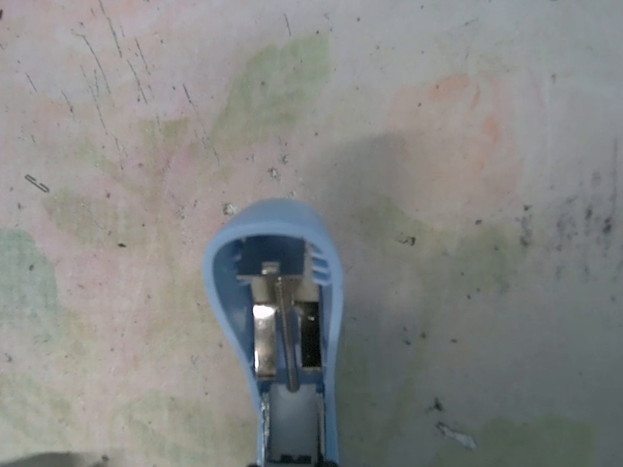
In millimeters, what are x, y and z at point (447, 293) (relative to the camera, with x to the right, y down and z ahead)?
(42, 18, 114)

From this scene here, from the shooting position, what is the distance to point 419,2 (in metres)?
0.134

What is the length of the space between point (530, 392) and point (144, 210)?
137 millimetres

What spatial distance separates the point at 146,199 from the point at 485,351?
123 mm

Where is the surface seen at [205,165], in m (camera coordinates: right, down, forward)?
(-0.038, -0.022, 0.130)

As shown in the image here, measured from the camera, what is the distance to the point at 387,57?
0.432 feet

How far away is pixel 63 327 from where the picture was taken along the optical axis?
122 mm

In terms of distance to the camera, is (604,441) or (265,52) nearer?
(604,441)

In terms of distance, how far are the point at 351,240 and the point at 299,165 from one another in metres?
0.030

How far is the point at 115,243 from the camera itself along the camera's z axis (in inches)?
5.00

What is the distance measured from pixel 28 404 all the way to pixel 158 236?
0.075 meters

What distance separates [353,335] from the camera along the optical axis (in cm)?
11.4

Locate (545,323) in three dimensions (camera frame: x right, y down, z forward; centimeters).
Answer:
(6.9, 2.6, 11.0)

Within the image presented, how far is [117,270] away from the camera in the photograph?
0.410 ft

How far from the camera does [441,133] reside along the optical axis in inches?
4.90

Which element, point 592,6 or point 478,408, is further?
point 592,6

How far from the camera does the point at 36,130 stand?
0.457ft

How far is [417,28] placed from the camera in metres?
0.133

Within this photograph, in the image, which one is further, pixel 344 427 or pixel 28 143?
pixel 28 143

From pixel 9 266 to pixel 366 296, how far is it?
0.441 feet

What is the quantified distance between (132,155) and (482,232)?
0.406 feet
